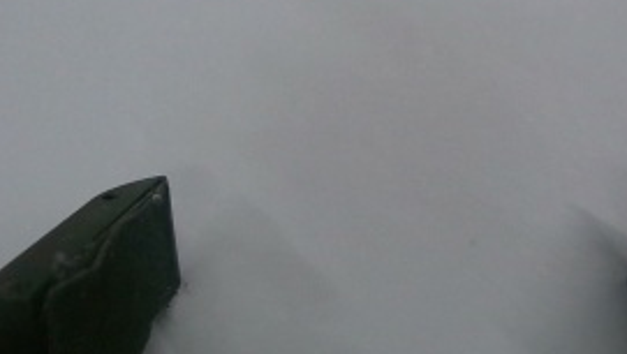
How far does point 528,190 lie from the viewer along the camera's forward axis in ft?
0.389

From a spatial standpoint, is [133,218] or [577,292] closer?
[133,218]

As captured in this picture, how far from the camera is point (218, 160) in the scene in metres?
0.128

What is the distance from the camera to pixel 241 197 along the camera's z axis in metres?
0.124

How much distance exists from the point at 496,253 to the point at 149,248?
0.248ft

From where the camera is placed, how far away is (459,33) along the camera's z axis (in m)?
0.135

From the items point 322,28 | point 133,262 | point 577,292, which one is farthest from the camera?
point 322,28

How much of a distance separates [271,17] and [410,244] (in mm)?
74

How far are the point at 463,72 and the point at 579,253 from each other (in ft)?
0.177

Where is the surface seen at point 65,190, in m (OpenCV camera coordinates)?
(-0.060, 0.003, 0.128)

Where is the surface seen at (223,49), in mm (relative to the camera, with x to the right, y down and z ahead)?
(-24, -35, 139)

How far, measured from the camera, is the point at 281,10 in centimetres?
14.2

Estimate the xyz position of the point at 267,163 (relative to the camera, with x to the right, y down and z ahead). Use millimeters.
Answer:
(-11, -3, 127)

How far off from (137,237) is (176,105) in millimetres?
60

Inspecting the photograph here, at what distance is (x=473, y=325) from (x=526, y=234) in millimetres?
25

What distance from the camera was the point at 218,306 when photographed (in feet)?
0.372

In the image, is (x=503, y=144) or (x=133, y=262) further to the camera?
(x=503, y=144)

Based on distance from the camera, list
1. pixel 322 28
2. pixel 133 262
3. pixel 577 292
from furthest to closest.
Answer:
pixel 322 28
pixel 577 292
pixel 133 262

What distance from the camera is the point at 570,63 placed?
5.09 inches

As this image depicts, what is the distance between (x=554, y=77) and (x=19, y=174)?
13.8 cm

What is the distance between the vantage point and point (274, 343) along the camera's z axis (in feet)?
0.365

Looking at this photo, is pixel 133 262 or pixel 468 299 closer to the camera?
pixel 133 262

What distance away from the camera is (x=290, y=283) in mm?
116
